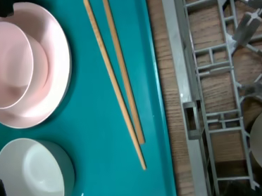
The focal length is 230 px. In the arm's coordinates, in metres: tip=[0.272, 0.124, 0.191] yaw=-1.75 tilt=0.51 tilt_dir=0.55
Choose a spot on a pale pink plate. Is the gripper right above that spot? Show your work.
Pale pink plate: pixel (57, 62)
Where the gripper would land: (170, 130)
Offset right in the picture: about -0.154 m
Offset up in the picture: about 0.087 m
Picture right, in the arm's axes = (cos(yaw), sin(yaw)) = (cos(-1.75), sin(-1.75)) = (-0.178, -0.984)
Picture up, in the arm's axes = (-sin(yaw), cos(yaw)) = (0.984, -0.178)
Move = offset right * picture right + offset up * picture up = -0.154 * (-0.178, -0.984) + 0.087 * (0.984, -0.178) = (0.113, 0.136) m
New position = tip + move = (0.272, 0.124) + (0.113, 0.136) = (0.385, 0.260) m
Length of the move = sqrt(0.113^2 + 0.136^2) = 0.177 m
Lined up (within 0.02 m)? 0.177 >= 0.02, so no
